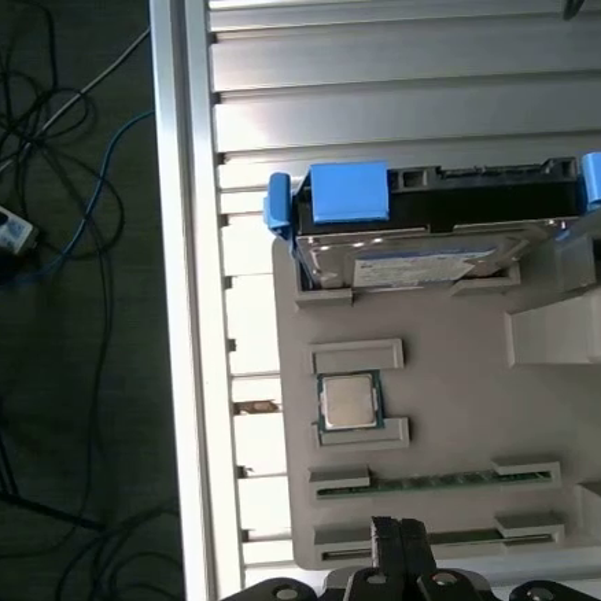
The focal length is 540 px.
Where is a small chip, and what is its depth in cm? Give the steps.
Location: (347, 397)
Edges: (320, 404), (376, 399)
Size in pixels = sqrt((376 - 320)**2 + (404 - 399)**2) = 56 px
Real size ~ 3.3 cm
Depth = focal length * real size / size in pixels = 540 * 3.3 / 56 = 31.8 cm
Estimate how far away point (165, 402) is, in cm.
116.3
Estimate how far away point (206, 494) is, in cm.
34.2
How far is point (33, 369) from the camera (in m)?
1.155
